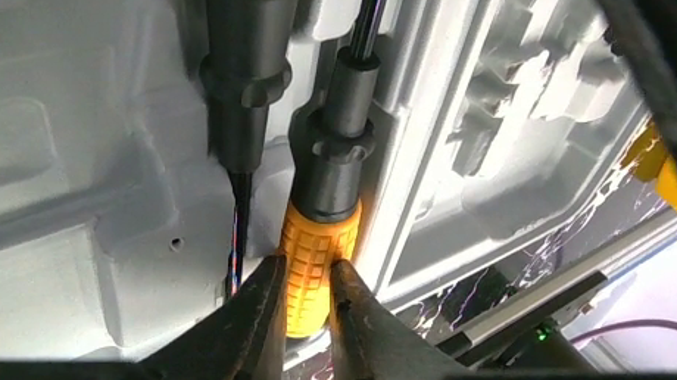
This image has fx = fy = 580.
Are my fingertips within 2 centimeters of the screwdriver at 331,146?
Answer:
No
